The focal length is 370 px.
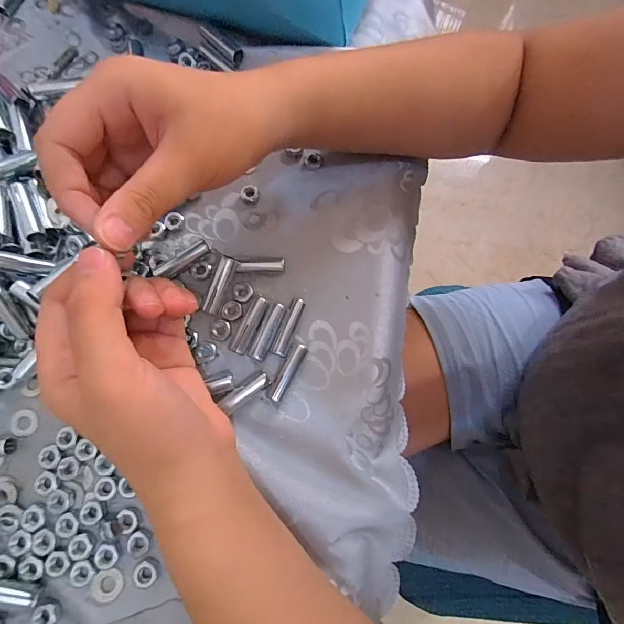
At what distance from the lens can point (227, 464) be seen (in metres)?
0.17

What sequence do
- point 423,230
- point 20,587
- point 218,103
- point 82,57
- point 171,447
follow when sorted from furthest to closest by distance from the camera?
point 423,230, point 82,57, point 20,587, point 218,103, point 171,447

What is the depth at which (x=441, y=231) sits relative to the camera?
1074mm

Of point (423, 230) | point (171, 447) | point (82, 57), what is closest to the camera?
point (171, 447)

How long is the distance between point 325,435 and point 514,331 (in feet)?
0.79

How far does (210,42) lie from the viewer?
29.1 cm

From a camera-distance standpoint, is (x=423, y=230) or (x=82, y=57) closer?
(x=82, y=57)

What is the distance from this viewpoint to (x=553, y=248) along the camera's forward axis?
1118mm

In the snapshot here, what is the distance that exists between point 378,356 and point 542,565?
1.000 feet

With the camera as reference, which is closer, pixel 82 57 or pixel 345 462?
pixel 345 462

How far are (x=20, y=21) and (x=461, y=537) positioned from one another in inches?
24.80

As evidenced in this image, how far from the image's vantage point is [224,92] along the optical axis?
171 mm

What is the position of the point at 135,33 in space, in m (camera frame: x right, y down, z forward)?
(-0.144, -0.227, 0.304)

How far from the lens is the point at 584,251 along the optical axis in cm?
112.0

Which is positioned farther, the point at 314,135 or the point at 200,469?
the point at 314,135

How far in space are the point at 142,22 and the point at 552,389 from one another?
447 mm

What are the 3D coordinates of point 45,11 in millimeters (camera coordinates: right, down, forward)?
(-221, -249, 309)

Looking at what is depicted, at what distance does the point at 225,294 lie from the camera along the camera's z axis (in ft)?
0.83

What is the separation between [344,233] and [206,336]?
0.12m

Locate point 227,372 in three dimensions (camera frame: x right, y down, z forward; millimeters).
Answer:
(-55, 39, 242)

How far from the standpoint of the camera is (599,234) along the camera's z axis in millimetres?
1083

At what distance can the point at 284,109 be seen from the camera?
0.652 ft

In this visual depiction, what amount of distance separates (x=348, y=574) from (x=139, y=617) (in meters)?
0.12
